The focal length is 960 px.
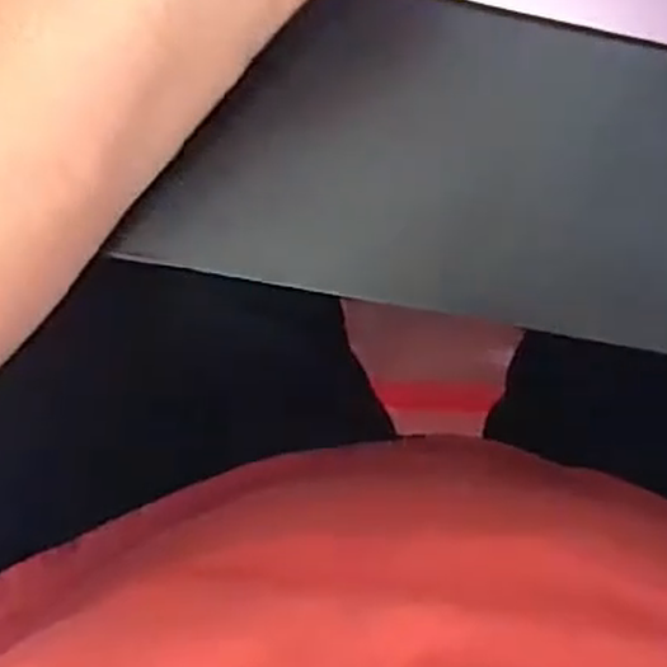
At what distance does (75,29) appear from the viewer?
20.8cm

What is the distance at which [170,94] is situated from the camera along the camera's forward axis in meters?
0.230

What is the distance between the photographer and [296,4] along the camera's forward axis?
228mm

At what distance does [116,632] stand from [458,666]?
8.4 centimetres

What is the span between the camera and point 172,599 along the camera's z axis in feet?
0.874

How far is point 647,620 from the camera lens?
26.2cm

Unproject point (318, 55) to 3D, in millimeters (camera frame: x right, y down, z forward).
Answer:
(-4, -85, 291)

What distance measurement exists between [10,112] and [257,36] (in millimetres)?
57

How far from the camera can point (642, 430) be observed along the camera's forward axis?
450 mm

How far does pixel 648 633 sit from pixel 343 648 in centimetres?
8.4

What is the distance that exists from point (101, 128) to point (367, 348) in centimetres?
61.6

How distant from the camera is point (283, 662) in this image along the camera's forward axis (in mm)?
237

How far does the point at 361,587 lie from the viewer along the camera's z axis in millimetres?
266

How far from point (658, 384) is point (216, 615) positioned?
27.1 cm

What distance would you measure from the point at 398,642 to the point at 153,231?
0.132 meters

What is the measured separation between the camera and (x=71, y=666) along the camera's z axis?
0.783 ft

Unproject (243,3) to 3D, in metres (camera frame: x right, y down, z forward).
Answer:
(-0.020, -0.075, 0.218)

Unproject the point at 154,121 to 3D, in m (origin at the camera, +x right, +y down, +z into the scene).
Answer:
(-0.041, -0.051, 0.235)
